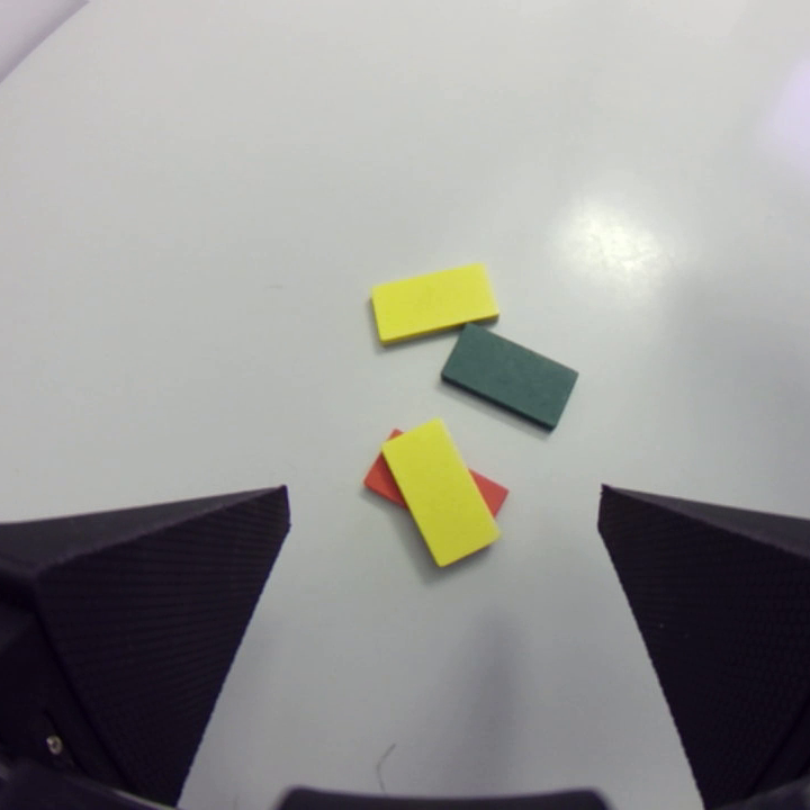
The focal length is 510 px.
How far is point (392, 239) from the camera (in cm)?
19.1
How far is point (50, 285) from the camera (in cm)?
19.7
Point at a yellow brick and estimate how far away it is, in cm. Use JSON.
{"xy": [440, 493], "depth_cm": 15.2}
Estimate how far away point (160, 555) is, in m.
0.061
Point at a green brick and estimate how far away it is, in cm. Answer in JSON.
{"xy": [509, 374], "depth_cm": 16.8}
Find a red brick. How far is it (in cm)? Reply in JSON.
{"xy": [380, 479], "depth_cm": 15.9}
